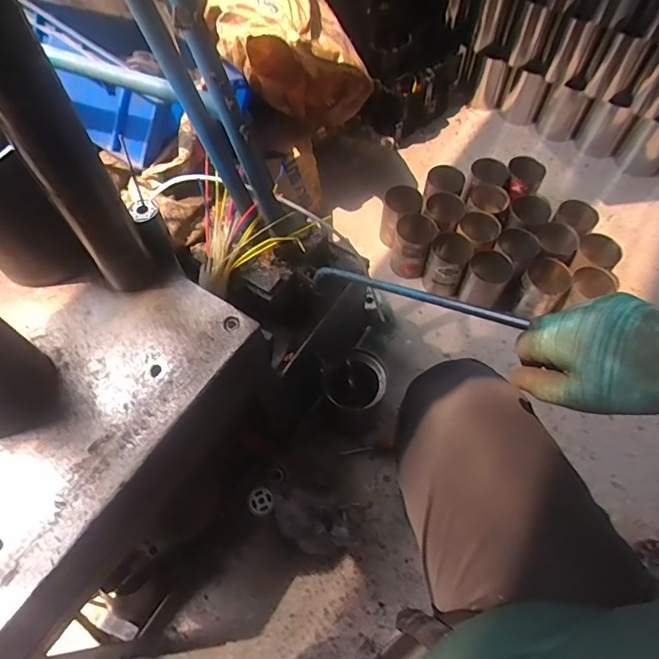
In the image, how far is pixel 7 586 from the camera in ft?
1.476

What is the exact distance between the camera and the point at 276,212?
66.6cm

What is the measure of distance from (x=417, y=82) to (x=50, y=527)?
1365 mm

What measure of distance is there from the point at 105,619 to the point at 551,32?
5.612ft

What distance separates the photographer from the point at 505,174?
1.161 meters

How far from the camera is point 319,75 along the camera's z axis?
103.2 cm

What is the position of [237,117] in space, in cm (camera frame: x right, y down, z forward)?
(-10.3, -23.9, 53.7)

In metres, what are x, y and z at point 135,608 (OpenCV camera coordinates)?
(-0.324, 0.467, 0.797)

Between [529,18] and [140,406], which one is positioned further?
[529,18]

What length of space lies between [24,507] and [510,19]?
1.586 meters

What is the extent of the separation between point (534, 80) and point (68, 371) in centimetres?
145.0

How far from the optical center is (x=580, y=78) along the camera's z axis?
4.413ft

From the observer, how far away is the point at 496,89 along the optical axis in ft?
4.857

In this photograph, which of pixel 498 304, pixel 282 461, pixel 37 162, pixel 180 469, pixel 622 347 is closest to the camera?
pixel 622 347

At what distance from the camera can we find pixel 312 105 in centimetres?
113.0

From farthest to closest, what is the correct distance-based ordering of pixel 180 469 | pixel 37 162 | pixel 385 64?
pixel 385 64 > pixel 180 469 > pixel 37 162

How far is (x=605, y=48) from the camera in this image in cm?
129.3

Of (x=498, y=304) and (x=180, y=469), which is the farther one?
(x=498, y=304)

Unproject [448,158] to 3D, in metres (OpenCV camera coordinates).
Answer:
(0.349, -0.502, 1.401)

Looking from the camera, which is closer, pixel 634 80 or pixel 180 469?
pixel 180 469

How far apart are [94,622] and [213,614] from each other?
19.0 centimetres

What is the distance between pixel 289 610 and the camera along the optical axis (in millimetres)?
822

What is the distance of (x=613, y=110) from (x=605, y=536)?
129.6cm
